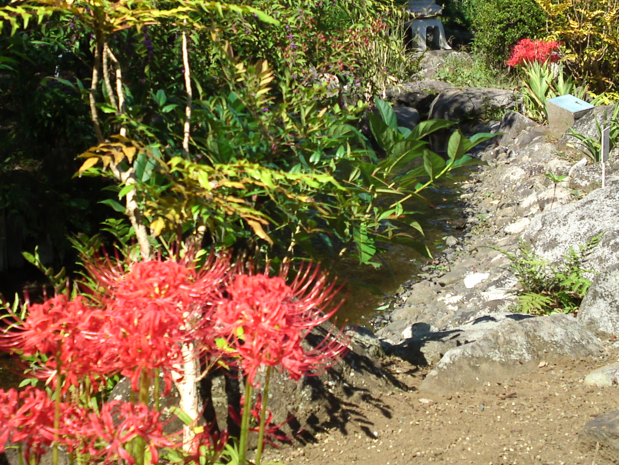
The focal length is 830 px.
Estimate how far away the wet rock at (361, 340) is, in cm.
360.0
